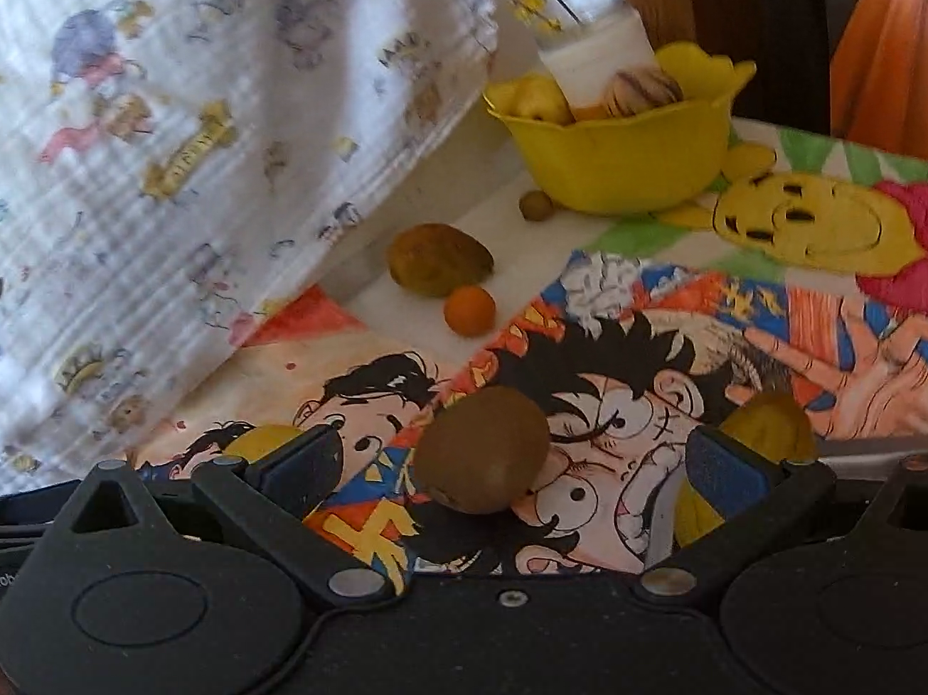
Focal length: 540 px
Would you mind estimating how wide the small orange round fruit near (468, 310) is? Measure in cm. 3.3
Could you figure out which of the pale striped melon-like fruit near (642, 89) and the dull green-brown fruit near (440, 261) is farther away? dull green-brown fruit
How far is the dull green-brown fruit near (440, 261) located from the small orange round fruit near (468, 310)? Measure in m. 0.047
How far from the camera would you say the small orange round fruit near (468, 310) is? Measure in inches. 13.1
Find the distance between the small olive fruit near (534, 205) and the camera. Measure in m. 0.434
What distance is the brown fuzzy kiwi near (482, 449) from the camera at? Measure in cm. 21.7
